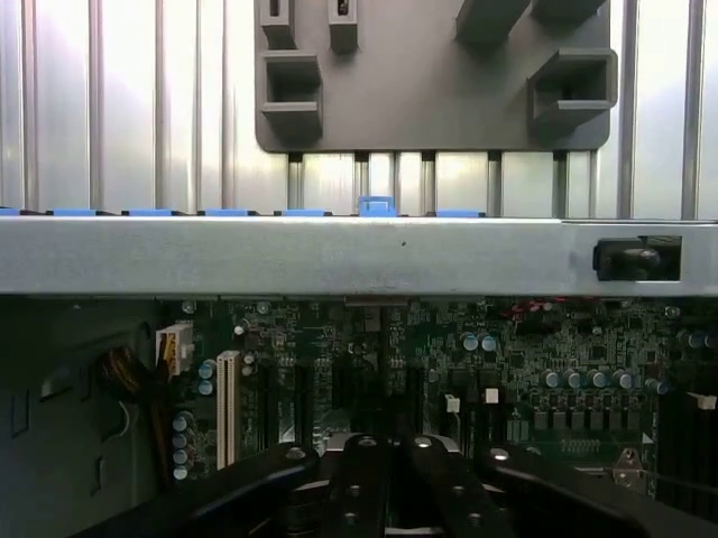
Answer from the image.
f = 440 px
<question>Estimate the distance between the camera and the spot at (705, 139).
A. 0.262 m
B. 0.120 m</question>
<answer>A</answer>
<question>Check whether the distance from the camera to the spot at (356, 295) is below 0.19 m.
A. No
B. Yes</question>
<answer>B</answer>
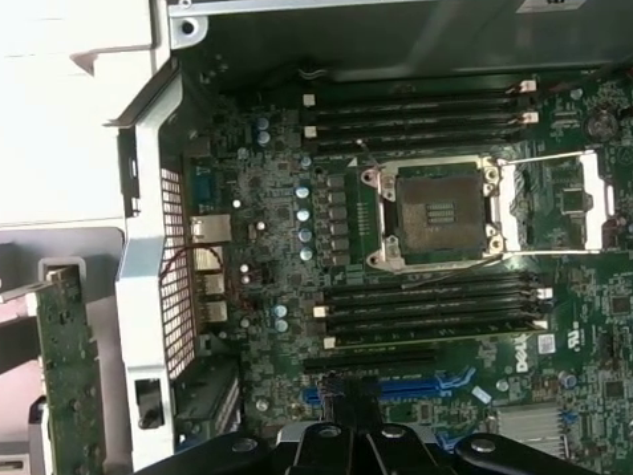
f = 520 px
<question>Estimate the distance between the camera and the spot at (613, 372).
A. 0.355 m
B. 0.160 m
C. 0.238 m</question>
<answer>A</answer>
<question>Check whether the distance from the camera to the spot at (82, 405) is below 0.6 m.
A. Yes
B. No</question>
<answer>A</answer>
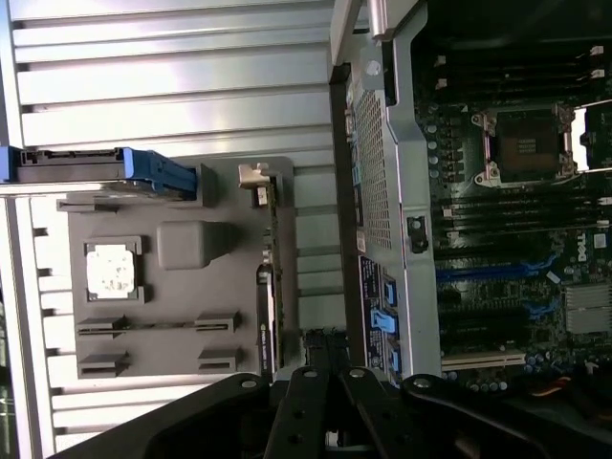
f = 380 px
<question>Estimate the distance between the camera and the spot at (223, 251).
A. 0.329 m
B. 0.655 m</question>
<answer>A</answer>
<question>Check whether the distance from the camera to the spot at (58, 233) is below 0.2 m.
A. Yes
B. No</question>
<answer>B</answer>
